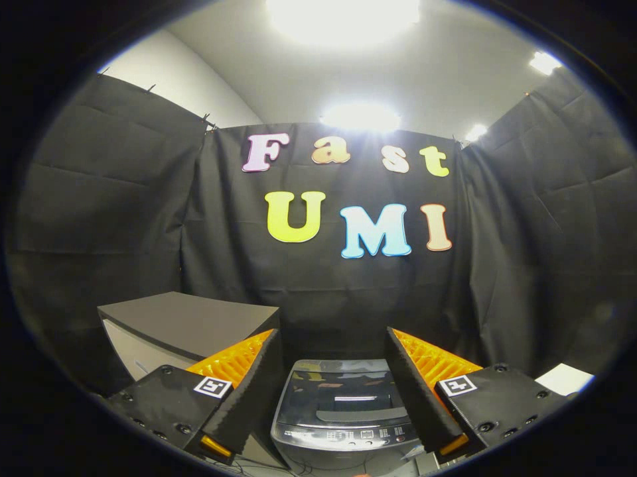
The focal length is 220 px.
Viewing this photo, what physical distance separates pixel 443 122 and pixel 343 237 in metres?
2.815

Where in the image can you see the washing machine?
(346,411)

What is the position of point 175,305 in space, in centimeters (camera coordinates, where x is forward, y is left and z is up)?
(45.4, 38.1, -19.2)

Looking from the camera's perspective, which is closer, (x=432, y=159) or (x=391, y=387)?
(x=391, y=387)

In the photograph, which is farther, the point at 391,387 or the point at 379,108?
the point at 379,108

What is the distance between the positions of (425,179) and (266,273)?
113.0 cm

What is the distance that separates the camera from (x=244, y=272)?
3.684ft

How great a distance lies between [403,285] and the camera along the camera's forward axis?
1036 millimetres

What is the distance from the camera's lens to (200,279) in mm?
1053

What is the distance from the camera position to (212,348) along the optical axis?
0.270 m

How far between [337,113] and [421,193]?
87.78 inches

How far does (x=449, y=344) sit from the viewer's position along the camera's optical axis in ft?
3.101

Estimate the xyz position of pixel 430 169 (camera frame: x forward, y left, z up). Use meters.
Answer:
(1.205, -0.713, 0.527)

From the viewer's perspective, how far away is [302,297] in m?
1.078

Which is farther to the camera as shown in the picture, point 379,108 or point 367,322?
point 379,108

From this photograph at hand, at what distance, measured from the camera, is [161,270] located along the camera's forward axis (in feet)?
2.949

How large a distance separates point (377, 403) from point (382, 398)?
0.070 feet

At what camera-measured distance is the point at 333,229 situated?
1143 millimetres
